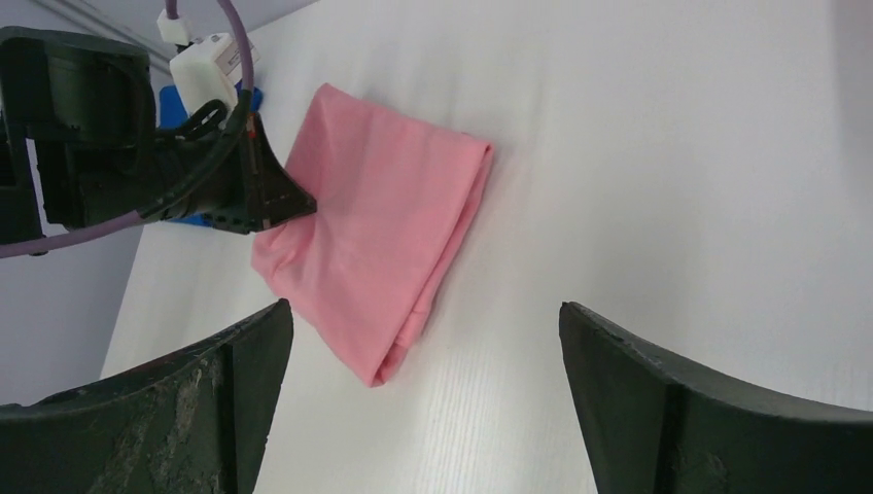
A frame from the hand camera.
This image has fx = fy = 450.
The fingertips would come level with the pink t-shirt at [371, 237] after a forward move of 19 cm.
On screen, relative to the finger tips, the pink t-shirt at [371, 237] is higher.
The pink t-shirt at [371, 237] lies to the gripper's left.
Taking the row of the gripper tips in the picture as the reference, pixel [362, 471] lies below it.
